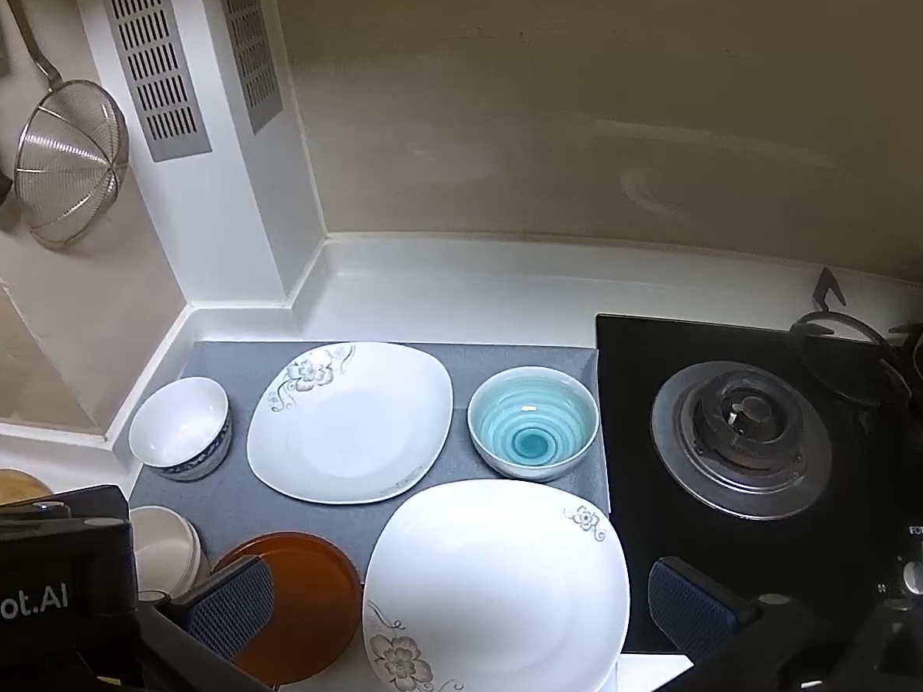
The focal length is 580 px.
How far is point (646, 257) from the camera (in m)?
0.674
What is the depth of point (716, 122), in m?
0.534
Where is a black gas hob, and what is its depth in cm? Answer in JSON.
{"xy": [865, 508], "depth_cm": 47.3}
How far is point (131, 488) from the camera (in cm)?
55.3
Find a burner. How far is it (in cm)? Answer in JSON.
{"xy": [735, 434], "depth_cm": 49.9}
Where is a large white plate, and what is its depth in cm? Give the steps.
Location: (498, 589)
Endpoints: (364, 593), (628, 602)
Size in pixels = √((628 − 364)² + (602 − 593)²) = 264 px
Physical size ≈ 21.3 cm
Depth = focal length × physical size / size in pixels = 580 × 21.3 / 264 = 46.8 cm
